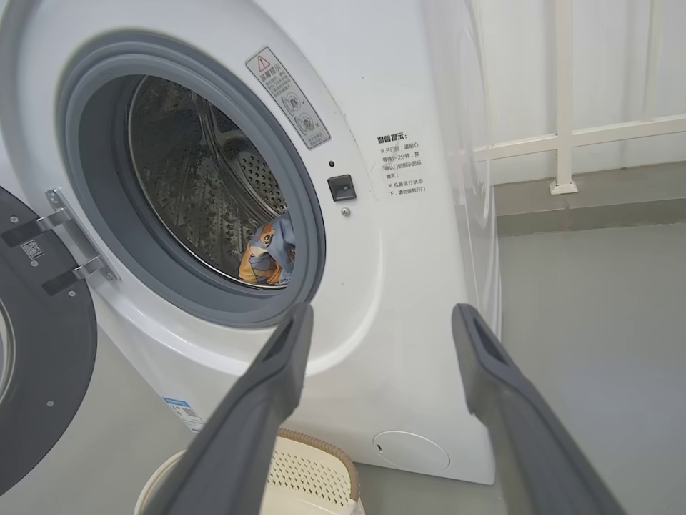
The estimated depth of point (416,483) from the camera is 48.9 cm.
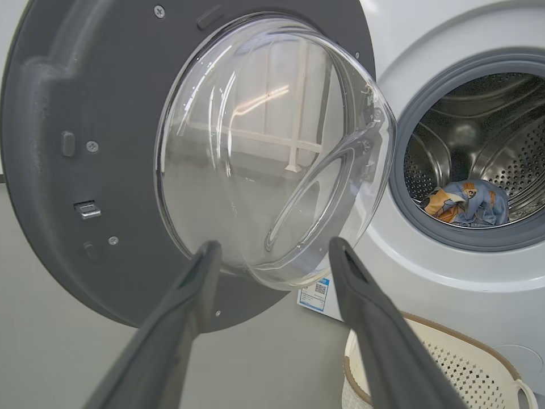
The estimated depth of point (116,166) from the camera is 19.3 cm.
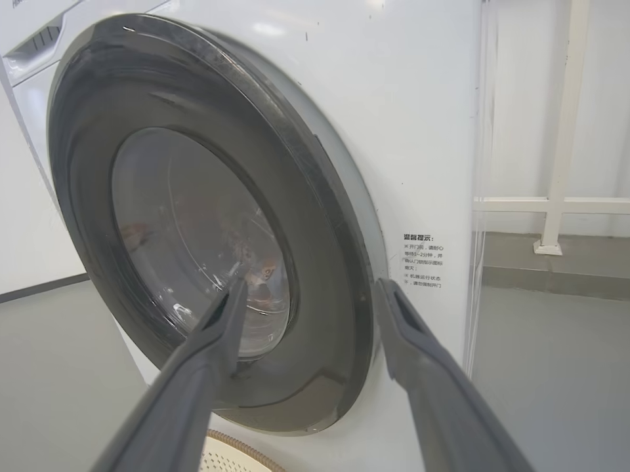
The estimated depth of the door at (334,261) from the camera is 22.5 cm.
